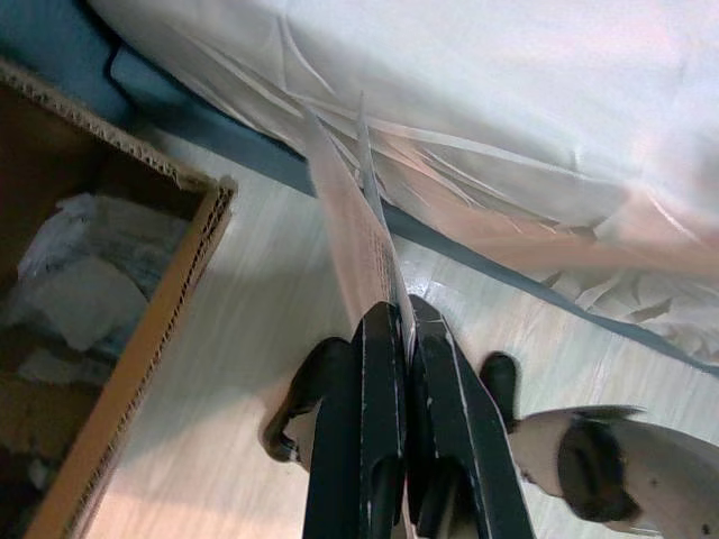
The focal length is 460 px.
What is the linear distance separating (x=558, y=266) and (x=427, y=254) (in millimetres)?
270

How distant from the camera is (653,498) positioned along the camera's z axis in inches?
11.21

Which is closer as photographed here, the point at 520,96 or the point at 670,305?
the point at 520,96

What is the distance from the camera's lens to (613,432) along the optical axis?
328 mm

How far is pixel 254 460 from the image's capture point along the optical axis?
63.7 cm

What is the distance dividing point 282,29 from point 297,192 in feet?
1.274

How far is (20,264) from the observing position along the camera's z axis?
0.509 meters

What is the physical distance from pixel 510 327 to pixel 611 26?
1.729 ft

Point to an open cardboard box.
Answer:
(134, 347)

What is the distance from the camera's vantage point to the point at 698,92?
23.3 cm

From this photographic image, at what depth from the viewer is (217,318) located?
2.043ft

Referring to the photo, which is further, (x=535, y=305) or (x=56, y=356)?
(x=535, y=305)

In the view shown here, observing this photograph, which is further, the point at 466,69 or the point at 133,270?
the point at 133,270

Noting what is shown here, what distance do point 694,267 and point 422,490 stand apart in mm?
326

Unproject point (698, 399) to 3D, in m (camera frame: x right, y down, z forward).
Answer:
(0.573, 0.223, 0.776)

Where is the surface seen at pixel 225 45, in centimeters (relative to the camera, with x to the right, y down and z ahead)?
(-8.5, -13.8, 28.2)

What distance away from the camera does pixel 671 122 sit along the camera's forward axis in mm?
232

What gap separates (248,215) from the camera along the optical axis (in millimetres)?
619
